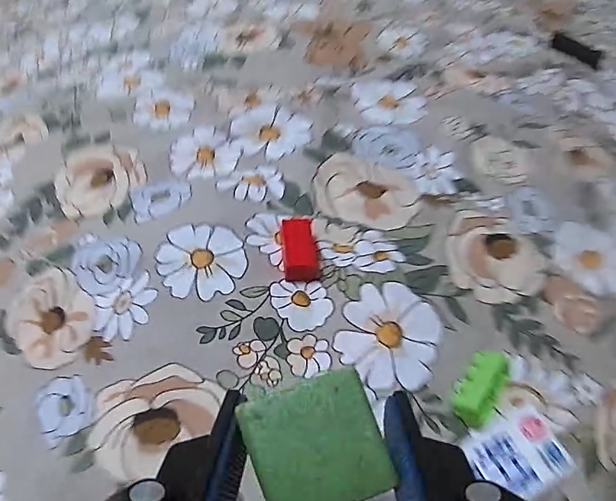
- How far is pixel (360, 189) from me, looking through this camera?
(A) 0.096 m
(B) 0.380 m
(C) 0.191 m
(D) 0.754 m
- (B)
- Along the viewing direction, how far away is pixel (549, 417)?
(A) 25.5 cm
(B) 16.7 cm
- (A)
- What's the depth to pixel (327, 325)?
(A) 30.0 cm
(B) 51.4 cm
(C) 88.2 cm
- (A)
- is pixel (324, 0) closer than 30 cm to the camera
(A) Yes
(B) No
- (B)
